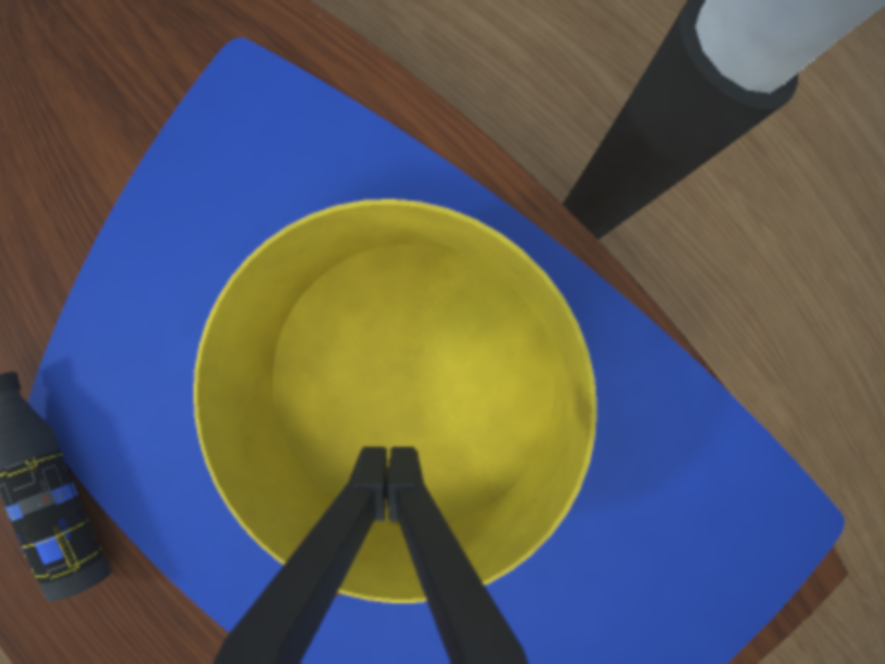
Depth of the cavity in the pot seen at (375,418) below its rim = 0.071 meters
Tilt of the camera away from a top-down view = 6°
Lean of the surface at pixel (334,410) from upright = 90°
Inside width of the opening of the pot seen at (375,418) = 0.173 meters
